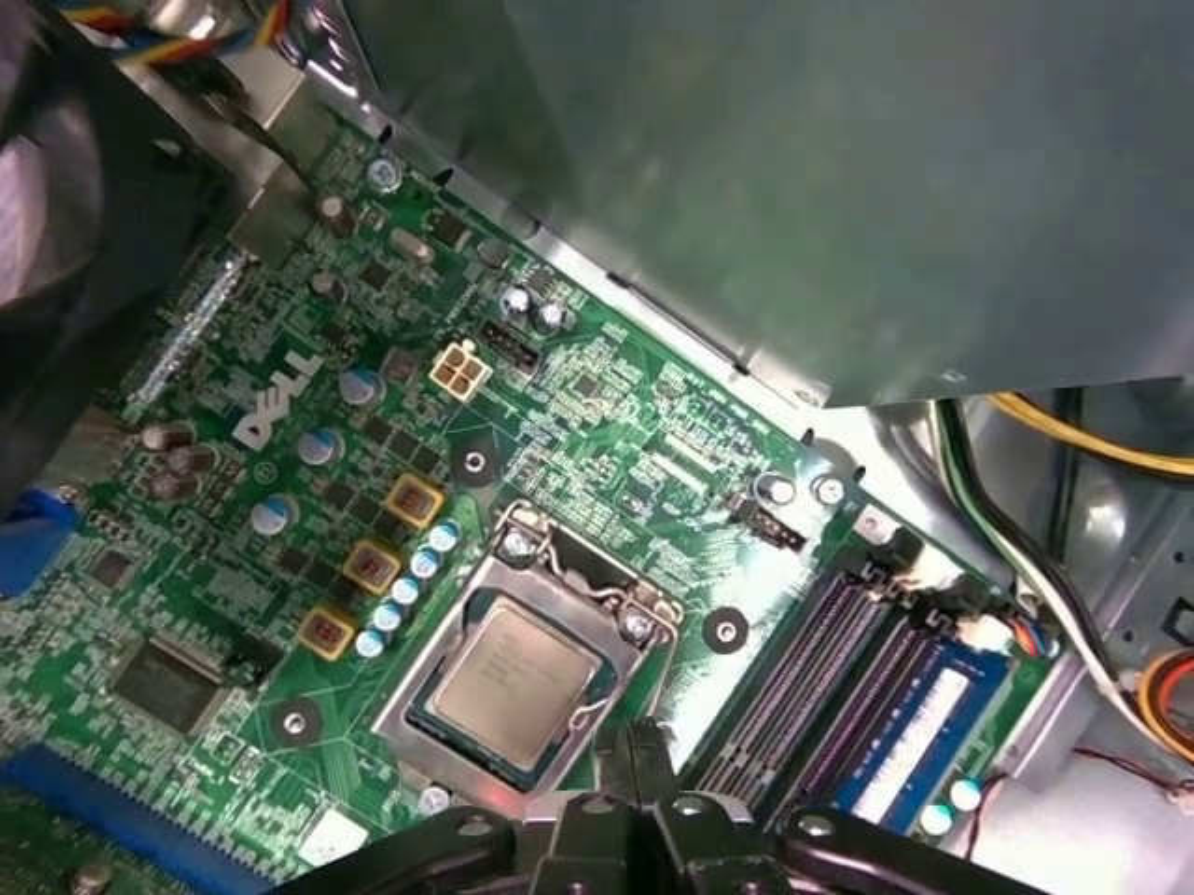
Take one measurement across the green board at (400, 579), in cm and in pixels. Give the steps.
True span ≈ 15.9 cm
Edges: (215, 844), (597, 300)
Apparent span = sqrt((597 - 215)^2 + (844 - 300)^2) = 665 px
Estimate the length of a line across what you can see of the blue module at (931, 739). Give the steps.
True span ≈ 1.7 cm
Edges: (892, 712), (956, 756)
Apparent span = sqrt((956 - 892)^2 + (756 - 712)^2) = 78 px
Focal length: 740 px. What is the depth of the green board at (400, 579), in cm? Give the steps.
Depth = focal length * true span / apparent span = 740 * 15.9 / 665 = 17.7 cm
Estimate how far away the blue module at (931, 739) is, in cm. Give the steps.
Depth = focal length * true span / apparent span = 740 * 1.7 / 78 = 16.1 cm
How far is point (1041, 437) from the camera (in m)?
0.204
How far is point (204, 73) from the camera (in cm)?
13.4
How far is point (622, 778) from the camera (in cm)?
12.6
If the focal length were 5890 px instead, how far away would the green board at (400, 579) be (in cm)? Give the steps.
Depth = focal length * true span / apparent span = 5890 * 15.9 / 665 = 140.8 cm
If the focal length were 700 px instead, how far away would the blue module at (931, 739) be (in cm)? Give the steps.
Depth = focal length * true span / apparent span = 700 * 1.7 / 78 = 15.3 cm
